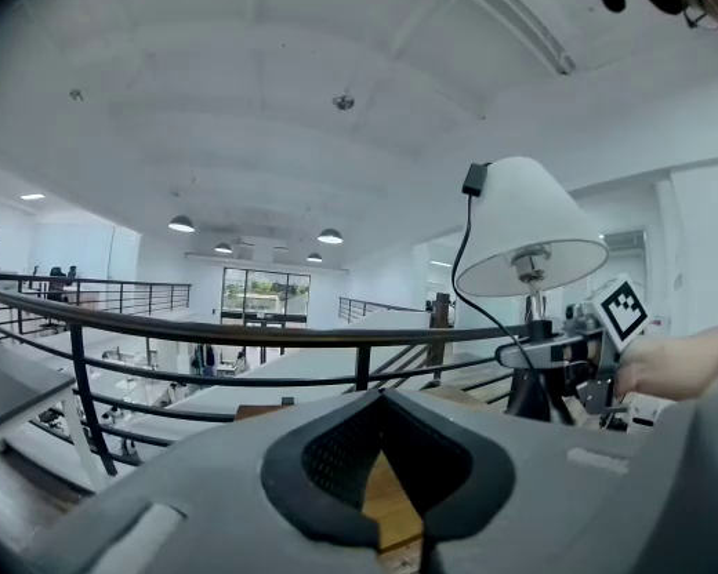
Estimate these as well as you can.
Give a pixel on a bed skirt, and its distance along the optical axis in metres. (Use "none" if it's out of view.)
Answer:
none
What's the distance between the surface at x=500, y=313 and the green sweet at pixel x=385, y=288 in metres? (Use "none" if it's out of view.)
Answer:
none
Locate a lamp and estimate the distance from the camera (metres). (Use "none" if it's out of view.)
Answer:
x=526, y=228, 0.17 meters
